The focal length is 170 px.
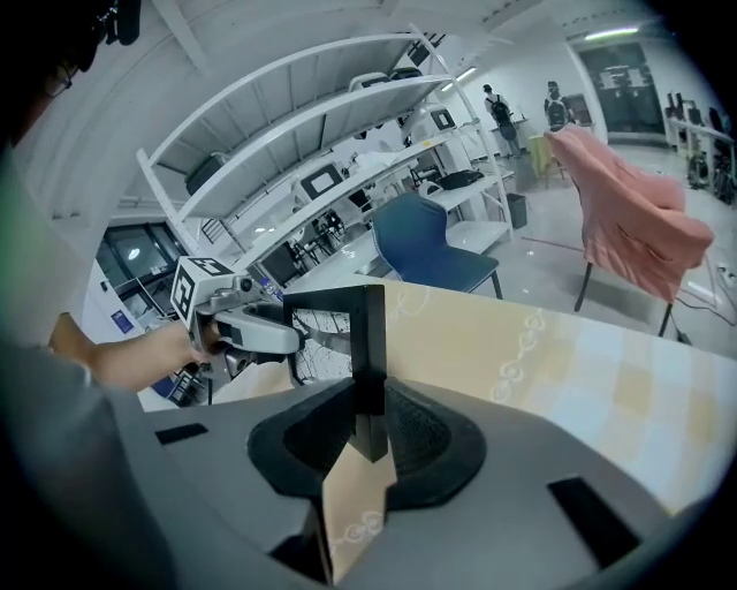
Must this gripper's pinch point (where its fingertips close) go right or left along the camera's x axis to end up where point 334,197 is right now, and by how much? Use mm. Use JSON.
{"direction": "left", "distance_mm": 179}

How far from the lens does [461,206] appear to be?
5.526 feet

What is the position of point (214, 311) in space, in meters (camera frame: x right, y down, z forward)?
(-0.182, 0.022, 0.162)

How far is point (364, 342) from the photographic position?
0.347 ft

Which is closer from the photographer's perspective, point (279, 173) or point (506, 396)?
point (506, 396)

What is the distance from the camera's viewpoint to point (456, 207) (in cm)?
173.8

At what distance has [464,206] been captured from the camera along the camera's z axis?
5.412 feet

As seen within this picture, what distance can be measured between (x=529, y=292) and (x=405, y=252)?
2.919 feet

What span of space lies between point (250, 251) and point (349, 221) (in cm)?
199.2

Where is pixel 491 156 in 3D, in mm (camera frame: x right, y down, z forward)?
(932, -1065, 979)

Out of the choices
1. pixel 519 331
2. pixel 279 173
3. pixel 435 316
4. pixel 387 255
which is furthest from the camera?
pixel 279 173

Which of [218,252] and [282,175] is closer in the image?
[282,175]

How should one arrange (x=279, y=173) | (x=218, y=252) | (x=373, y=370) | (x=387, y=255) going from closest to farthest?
(x=373, y=370) → (x=387, y=255) → (x=279, y=173) → (x=218, y=252)

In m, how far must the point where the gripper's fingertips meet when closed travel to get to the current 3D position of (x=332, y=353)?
0.041

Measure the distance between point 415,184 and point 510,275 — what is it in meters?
2.759

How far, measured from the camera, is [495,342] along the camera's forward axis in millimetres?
143

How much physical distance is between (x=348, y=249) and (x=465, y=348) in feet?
4.254

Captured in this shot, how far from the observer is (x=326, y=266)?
1.273 meters

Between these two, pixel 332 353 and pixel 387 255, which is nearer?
pixel 332 353

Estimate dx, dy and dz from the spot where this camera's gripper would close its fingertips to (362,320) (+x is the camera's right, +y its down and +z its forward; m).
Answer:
(0.001, -0.036, 0.000)

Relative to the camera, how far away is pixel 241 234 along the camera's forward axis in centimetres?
549.0

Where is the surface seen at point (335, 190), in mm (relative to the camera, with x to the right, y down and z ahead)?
(-180, -520, 800)

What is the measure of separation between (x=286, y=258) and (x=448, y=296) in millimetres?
1898

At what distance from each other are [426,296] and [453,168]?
1857 mm

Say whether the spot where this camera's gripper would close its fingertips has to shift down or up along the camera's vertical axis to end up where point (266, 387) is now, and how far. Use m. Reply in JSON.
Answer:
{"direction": "down", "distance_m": 0.132}

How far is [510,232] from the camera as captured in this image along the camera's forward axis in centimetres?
129.4

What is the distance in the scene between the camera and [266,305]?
21.5 centimetres
